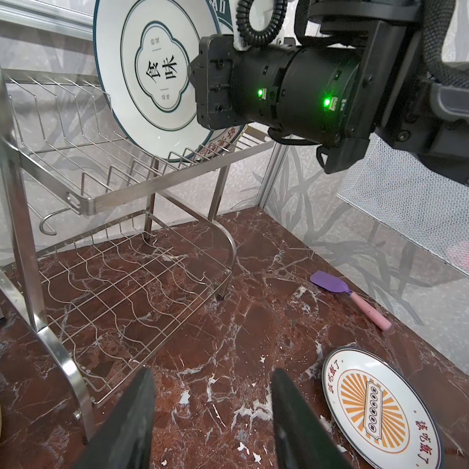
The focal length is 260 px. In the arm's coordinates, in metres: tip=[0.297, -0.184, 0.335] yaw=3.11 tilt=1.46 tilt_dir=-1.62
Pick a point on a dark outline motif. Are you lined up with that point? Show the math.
Dark outline motif: at (151, 81)
Where the gripper would land if lowered straight down: below the image
Gap right in the image ≈ -0.095 m
Gap up in the image ≈ 0.347 m
Image right, in the arm's axes = (cos(yaw), sin(yaw)) = (cos(3.11), sin(3.11)) = (-1.000, 0.032)
Image up, in the arm's axes = (-sin(yaw), cos(yaw)) = (-0.032, -1.000)
Move = gap right × image right + gap up × image up = -0.095 × (-1.000, 0.032) + 0.347 × (-0.032, -1.000) = (0.084, -0.350) m
New position = tip + move = (0.297, -0.184) + (0.084, -0.350) = (0.381, -0.534) m
Length of the move = √(0.084² + (-0.350)²) = 0.360 m
Lined up (within 0.02 m)? 0.360 ≥ 0.02, so no
